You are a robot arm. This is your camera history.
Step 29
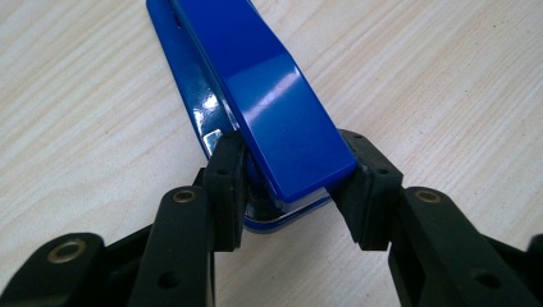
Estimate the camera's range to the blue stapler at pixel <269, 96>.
~8.6cm.

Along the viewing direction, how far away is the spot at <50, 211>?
~12.7cm.

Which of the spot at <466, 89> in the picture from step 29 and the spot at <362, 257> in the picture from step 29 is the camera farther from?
The spot at <466, 89> in the picture from step 29.

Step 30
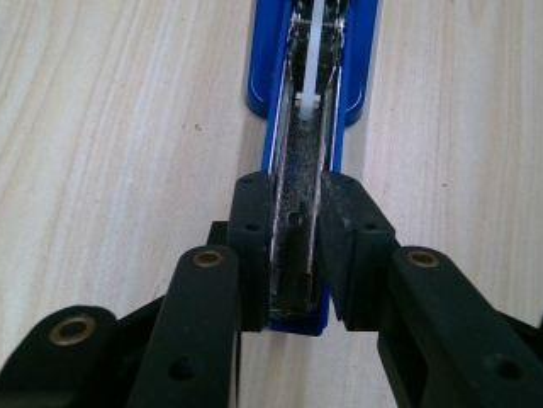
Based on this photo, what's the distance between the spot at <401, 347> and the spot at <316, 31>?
~9.4cm.

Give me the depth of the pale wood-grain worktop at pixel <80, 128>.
~15.4cm.

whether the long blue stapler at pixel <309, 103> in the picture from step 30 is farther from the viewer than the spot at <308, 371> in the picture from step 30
No.

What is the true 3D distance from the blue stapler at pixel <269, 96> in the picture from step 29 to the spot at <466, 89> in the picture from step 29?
~12.0cm.

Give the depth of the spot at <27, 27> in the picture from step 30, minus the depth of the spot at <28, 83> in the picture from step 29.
2.7cm.

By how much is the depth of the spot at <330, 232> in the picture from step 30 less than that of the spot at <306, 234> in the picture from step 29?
3.8cm.

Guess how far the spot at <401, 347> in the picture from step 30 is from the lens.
~7.3cm.

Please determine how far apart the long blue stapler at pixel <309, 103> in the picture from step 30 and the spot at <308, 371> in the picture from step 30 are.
~9.1cm.

